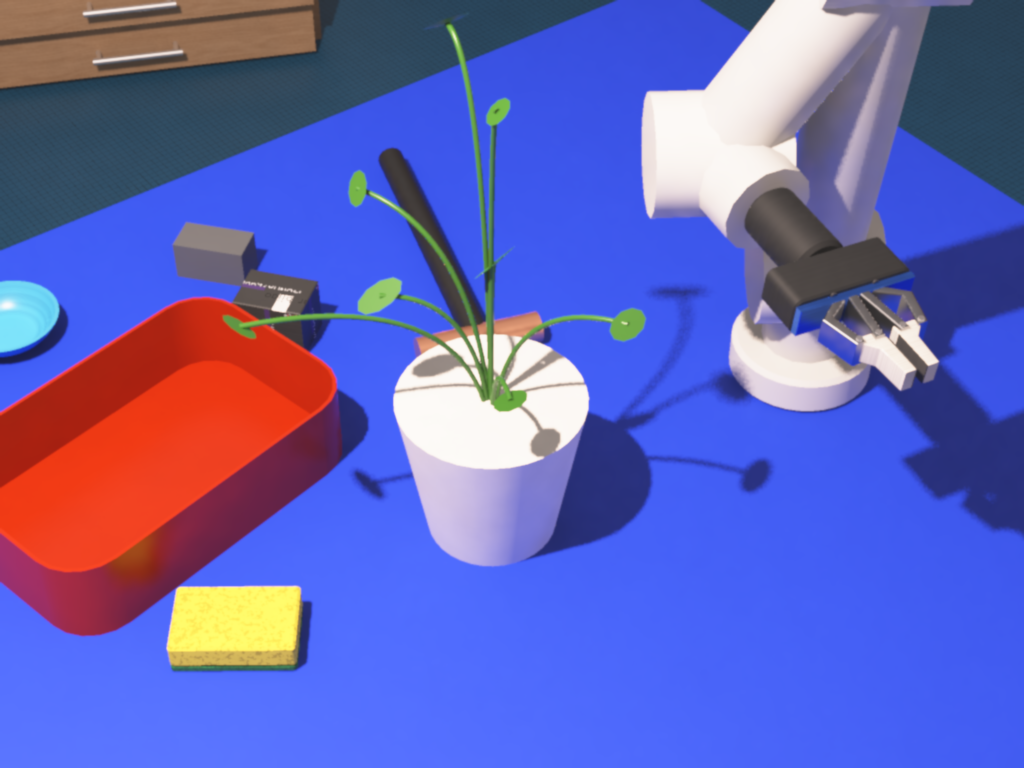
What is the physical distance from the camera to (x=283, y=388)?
4.917ft

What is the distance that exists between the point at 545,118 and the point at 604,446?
1.550 feet

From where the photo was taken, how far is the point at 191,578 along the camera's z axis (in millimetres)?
1362

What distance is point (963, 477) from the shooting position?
144.3cm

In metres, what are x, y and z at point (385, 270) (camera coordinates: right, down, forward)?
(-0.116, -0.104, 1.633)

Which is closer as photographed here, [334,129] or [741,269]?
[741,269]

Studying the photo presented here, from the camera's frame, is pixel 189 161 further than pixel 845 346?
Yes

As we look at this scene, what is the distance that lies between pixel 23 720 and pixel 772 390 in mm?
650

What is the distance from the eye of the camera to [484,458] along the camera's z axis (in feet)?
4.184

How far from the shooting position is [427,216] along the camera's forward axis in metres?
1.652

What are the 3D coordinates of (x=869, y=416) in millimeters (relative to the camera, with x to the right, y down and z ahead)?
(300, 27, 1495)

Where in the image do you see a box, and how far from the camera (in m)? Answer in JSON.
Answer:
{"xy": [282, 301], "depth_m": 1.523}

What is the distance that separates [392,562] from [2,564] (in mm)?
292

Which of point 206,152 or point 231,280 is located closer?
point 231,280

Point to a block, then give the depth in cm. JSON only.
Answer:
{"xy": [214, 254], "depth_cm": 159.7}

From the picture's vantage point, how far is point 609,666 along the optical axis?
1302 mm

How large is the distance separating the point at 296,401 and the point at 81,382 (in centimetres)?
17.6

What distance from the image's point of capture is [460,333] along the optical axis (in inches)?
50.09

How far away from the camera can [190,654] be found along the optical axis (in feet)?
4.209
